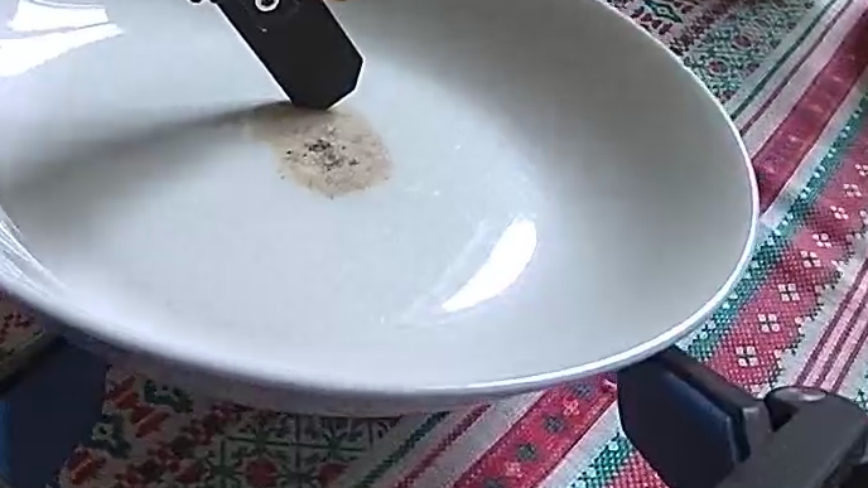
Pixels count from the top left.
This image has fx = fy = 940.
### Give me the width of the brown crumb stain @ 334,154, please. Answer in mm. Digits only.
22

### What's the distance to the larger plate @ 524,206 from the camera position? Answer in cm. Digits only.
16.6

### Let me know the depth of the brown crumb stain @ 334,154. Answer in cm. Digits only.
17.5

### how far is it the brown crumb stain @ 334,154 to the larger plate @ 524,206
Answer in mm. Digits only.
36

